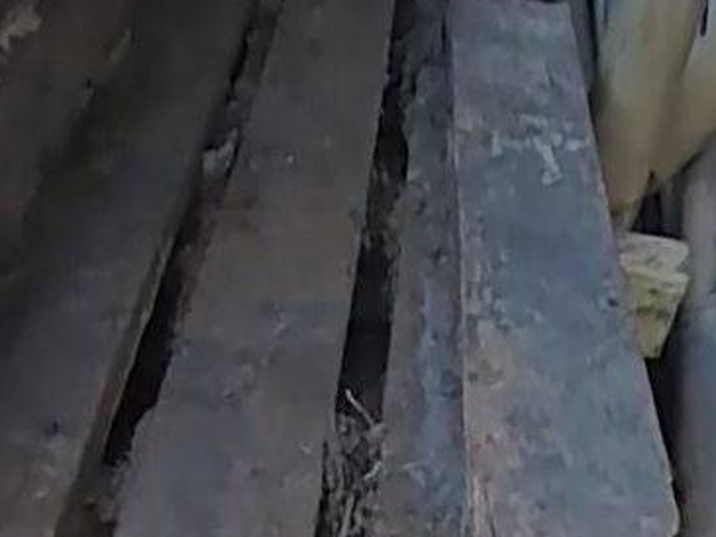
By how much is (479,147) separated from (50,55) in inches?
9.80

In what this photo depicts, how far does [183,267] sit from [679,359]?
0.351 metres

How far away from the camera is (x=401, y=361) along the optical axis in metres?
0.575

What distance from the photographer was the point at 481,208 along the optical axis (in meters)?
0.644

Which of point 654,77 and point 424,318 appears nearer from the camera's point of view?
point 424,318

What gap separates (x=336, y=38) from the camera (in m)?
0.816

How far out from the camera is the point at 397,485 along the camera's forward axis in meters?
0.504

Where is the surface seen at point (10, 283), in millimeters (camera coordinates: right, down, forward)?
(-164, 7, 573)

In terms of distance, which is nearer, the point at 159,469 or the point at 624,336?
the point at 159,469

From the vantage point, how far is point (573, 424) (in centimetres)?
51.9

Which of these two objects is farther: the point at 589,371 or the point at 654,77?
the point at 654,77

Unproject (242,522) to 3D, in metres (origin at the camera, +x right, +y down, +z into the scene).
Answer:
(-0.046, 0.102, 0.483)

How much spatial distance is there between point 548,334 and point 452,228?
0.101m

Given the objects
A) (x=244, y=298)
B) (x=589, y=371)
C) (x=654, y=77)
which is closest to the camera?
(x=589, y=371)

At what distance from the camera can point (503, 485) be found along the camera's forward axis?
49.0 cm

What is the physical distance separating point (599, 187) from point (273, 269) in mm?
197

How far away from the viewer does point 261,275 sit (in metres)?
0.622

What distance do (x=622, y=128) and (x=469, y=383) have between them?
0.418m

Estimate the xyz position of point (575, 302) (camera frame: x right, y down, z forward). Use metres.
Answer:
(0.106, 0.017, 0.586)

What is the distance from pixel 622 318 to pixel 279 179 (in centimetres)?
20.8

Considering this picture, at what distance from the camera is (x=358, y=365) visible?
0.561m

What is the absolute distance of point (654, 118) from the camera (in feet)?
2.964

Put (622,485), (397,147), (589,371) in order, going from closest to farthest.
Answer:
(622,485)
(589,371)
(397,147)
